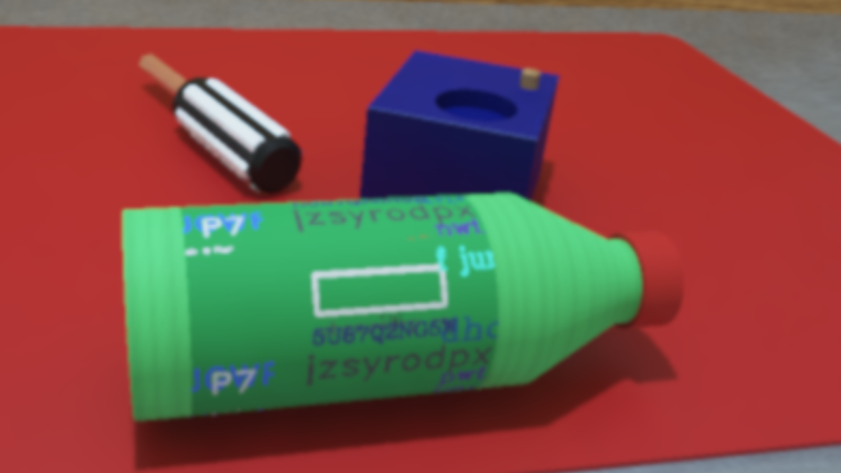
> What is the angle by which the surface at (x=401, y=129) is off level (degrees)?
90
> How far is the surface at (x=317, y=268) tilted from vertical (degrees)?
53
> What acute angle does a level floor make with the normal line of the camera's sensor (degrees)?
30
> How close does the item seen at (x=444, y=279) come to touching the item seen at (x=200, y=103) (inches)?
3.3
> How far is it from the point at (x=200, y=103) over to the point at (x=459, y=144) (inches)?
4.8
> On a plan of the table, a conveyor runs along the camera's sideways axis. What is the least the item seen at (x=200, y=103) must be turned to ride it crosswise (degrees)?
42
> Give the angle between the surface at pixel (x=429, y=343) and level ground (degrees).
82
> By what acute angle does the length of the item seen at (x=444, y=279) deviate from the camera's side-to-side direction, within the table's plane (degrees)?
16
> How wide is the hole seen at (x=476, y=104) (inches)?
1.3
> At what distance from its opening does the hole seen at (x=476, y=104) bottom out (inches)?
0.3
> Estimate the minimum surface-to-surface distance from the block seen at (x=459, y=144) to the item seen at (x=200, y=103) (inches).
1.1
